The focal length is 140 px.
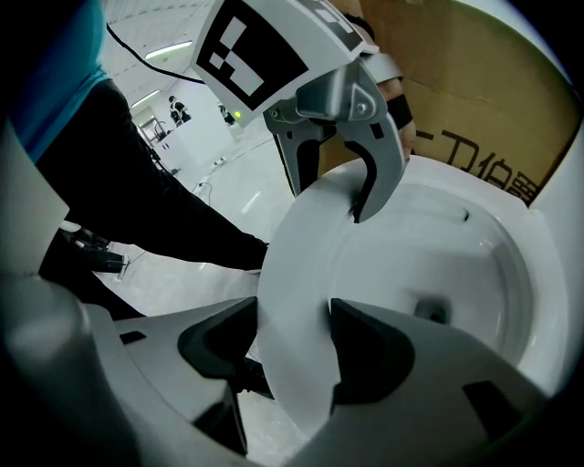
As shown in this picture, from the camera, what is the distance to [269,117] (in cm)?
9.6

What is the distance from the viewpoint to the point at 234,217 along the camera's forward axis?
800 mm

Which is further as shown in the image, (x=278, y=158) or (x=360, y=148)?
(x=278, y=158)

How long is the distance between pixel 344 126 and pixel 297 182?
78 mm

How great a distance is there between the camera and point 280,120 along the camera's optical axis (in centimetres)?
8.7

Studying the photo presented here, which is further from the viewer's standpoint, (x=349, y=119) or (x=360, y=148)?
(x=360, y=148)

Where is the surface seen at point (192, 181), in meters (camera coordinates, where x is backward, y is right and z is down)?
(-1.320, -1.152, -0.575)

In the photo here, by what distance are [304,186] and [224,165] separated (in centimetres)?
151.6

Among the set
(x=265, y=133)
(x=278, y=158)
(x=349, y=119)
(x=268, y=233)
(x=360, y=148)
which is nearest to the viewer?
(x=349, y=119)

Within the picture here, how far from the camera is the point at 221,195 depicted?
0.97m

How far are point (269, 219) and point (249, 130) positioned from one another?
2.06m

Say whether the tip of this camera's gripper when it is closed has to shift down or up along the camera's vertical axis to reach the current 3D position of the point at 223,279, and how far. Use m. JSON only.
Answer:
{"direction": "down", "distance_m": 0.165}

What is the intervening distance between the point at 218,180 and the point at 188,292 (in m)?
0.98

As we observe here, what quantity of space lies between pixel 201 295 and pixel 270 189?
0.72 metres

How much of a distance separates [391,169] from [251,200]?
0.86m

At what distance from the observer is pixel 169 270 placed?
659 millimetres

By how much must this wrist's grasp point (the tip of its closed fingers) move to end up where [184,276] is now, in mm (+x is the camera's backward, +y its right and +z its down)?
(-502, -580, 195)

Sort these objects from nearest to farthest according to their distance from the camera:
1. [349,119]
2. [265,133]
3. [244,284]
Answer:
[349,119], [244,284], [265,133]

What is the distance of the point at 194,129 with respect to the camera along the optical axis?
1.35m

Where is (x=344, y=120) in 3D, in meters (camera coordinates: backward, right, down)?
(-0.061, 0.028, -0.061)

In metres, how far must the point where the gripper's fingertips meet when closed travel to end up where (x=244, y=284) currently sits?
0.49

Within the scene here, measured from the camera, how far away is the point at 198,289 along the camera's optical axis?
0.55 metres

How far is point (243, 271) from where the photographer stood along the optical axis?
22.09 inches

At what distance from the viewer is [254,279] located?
0.53 m

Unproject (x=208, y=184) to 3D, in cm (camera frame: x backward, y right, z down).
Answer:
(-113.5, -79.8, -43.6)

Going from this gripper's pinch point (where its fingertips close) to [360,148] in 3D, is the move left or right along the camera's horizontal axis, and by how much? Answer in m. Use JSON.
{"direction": "right", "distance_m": 0.054}

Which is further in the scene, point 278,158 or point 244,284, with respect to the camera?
point 278,158
